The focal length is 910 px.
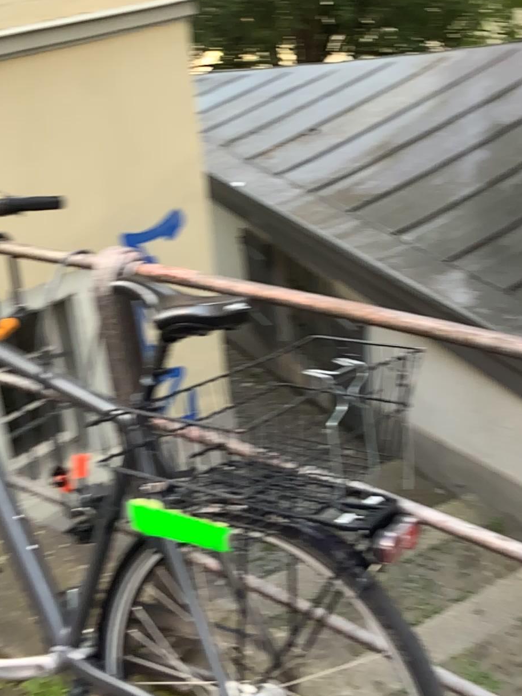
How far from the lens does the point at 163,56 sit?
4534 mm

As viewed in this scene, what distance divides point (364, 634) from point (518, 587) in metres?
2.85

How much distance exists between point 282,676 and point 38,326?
328 cm

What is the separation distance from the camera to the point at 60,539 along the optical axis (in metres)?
2.50

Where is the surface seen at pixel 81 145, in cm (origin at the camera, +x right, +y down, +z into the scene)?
(-87, -98, 436)

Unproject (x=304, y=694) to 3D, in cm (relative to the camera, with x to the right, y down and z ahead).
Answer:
(9, 71, 195)

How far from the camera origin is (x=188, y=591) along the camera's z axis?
5.89 ft

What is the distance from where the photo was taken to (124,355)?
66.7 inches

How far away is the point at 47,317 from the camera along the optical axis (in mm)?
4572

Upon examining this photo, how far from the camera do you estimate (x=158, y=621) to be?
1.82 m

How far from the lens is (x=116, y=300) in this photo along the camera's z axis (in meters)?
1.68

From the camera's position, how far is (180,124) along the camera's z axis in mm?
4761

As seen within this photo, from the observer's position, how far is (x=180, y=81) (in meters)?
4.66

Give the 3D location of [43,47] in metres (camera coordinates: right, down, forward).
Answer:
(-0.98, -1.35, 4.04)
